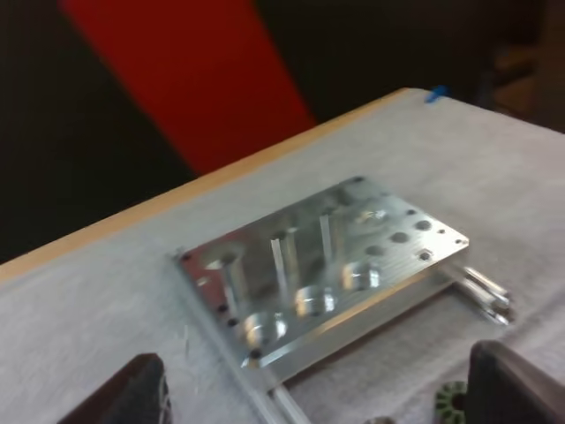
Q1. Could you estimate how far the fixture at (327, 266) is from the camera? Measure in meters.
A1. about 0.505 m

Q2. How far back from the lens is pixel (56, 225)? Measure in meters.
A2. about 1.005 m

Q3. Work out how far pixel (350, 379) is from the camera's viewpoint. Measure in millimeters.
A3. about 461 mm

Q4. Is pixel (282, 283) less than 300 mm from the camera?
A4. no

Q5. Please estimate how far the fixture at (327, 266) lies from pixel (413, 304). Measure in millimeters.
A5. about 86 mm

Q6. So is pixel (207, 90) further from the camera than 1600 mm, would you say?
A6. no

